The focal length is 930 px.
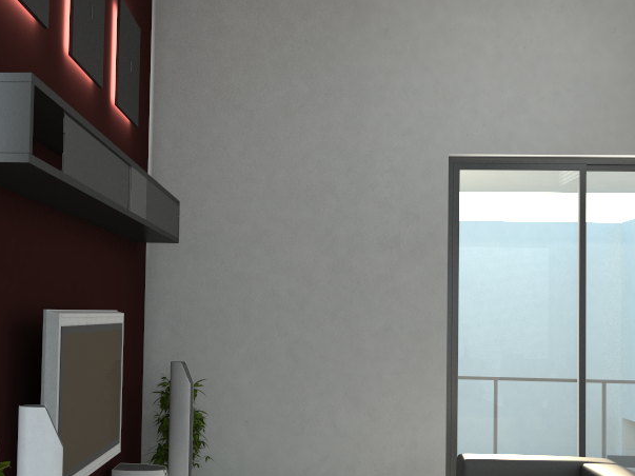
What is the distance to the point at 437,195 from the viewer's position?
705 cm

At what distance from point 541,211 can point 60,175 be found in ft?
15.0

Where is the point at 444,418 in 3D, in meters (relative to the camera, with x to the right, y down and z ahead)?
(0.93, 1.32, 6.92)

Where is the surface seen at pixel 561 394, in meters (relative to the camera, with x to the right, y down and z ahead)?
(1.79, 1.15, 7.04)

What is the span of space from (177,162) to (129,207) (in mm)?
2303

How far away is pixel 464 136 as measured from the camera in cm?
709

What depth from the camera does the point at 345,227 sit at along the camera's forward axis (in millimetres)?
7020

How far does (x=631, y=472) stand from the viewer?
5.25 m

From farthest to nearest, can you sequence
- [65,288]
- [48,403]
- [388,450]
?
[388,450], [65,288], [48,403]

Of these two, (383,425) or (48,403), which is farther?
(383,425)

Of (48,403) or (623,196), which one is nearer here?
(48,403)

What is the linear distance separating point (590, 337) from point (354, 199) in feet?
6.62

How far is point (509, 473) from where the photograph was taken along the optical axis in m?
5.58

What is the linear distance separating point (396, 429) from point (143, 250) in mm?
2288

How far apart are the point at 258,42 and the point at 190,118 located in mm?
774

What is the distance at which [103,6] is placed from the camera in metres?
5.22

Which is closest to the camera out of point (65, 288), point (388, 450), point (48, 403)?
point (48, 403)

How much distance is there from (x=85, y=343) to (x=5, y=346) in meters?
0.60

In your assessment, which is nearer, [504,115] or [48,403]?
[48,403]

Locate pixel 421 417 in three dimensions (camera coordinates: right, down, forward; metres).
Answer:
(0.76, 1.32, 6.92)

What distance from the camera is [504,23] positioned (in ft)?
23.5

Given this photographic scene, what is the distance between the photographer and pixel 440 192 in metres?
7.05

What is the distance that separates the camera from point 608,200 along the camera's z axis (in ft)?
23.6
